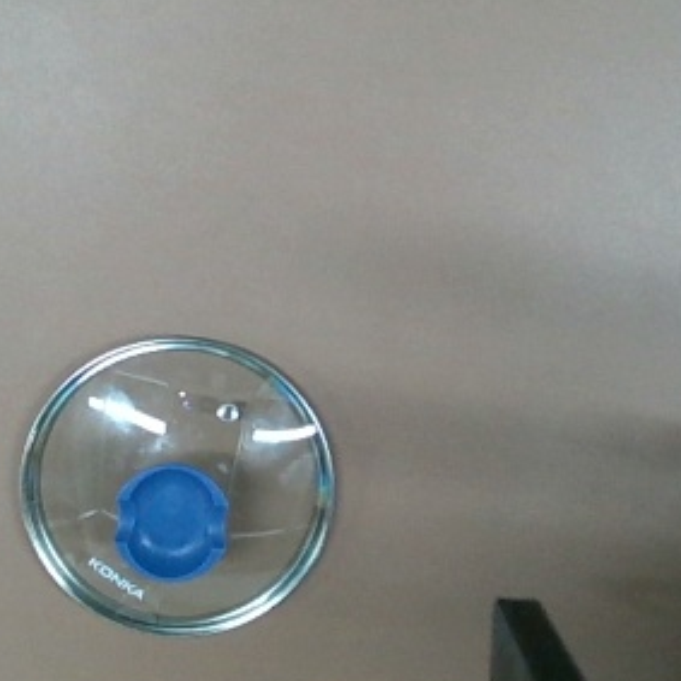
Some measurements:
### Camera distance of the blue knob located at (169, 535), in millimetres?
471

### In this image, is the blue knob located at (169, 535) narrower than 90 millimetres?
Yes.

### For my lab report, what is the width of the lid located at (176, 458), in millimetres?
172

